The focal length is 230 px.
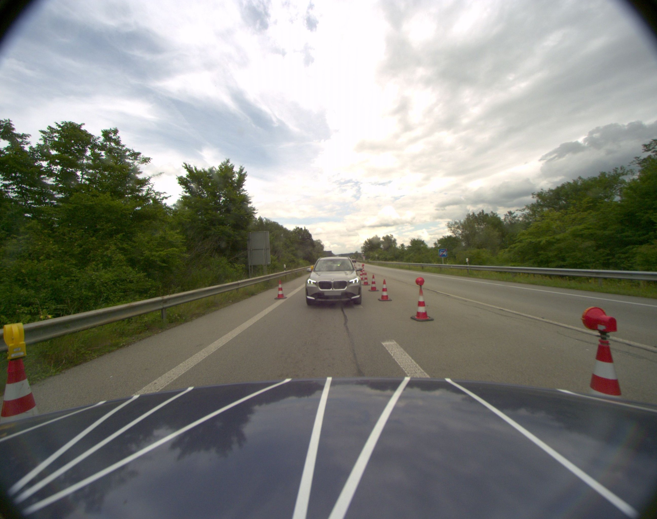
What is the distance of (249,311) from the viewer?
7676mm

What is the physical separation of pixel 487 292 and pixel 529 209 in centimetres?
7495

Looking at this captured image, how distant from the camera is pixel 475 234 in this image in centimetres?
4606

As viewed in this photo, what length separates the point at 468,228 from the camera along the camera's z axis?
44798 mm

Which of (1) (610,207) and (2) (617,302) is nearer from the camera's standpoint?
(2) (617,302)

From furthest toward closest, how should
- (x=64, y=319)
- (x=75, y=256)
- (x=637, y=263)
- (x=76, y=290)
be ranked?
(x=637, y=263)
(x=75, y=256)
(x=76, y=290)
(x=64, y=319)

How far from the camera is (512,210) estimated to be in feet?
208

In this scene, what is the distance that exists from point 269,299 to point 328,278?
371 centimetres

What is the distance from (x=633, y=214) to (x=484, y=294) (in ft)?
44.0

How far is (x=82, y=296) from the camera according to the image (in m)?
5.69

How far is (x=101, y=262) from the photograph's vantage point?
6987 millimetres

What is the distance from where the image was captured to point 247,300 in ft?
31.5

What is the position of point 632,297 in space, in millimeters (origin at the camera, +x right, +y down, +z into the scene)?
(10104, 1169, 7712)

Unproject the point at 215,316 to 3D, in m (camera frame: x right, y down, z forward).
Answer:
(-3.57, 1.69, 7.17)

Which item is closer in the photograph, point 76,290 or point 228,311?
point 76,290

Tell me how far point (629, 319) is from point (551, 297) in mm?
3107

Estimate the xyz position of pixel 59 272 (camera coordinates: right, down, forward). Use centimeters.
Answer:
(-728, 27, 621)

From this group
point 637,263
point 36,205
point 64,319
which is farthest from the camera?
point 637,263

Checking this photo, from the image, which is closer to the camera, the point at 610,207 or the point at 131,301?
the point at 131,301

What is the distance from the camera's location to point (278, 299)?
9198 millimetres

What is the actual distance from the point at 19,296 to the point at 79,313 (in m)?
1.08

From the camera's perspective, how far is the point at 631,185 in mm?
12878

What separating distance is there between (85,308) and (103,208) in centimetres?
335
